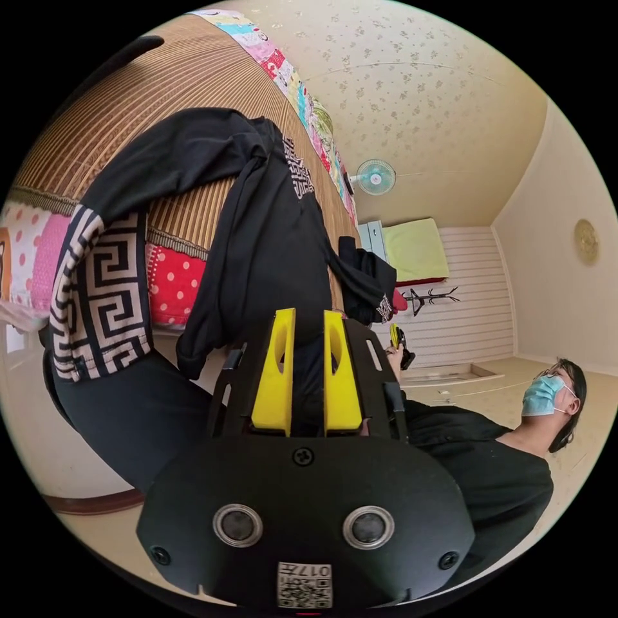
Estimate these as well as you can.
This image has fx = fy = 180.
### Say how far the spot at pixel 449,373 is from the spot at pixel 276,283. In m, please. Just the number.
3.973

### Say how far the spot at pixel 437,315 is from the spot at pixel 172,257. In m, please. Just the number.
3.896

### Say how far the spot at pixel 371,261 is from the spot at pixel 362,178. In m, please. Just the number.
1.635

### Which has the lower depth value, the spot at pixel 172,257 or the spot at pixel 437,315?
spot at pixel 172,257

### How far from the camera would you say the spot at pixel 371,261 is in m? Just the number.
0.976

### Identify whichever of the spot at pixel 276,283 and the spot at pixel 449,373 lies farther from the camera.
spot at pixel 449,373

